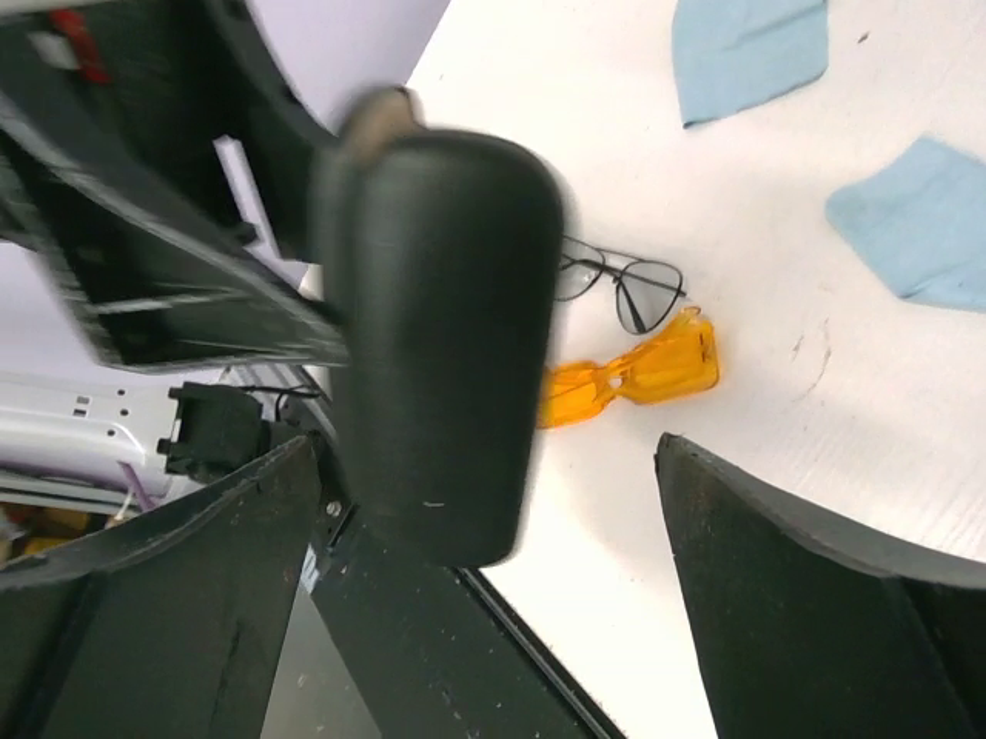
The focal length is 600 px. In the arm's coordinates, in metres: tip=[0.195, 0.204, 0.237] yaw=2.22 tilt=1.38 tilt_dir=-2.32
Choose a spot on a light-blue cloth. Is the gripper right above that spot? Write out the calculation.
Light-blue cloth: at (744, 53)
Where the gripper would land: (777, 551)
Gap right in the picture ≈ 0.044 m, after correcting for the viewing angle (in raw pixels, the point is left of the landing spot)
Gap up in the picture ≈ 0.327 m
Picture right, in the arm's axes = (cos(yaw), sin(yaw)) = (cos(2.22), sin(2.22)) = (-0.605, 0.797)
Picture up, in the arm's axes = (-sin(yaw), cos(yaw)) = (-0.797, -0.605)
Move = gap right × picture right + gap up × picture up = 0.044 × (-0.605, 0.797) + 0.327 × (-0.797, -0.605) = (-0.287, -0.163) m
Target = tip + move = (0.195, 0.204) + (-0.287, -0.163) = (-0.092, 0.041) m
Length of the move = √((-0.287)² + (-0.163)²) = 0.330 m
Lined up (within 0.02 m)? 0.330 ≥ 0.02, so no
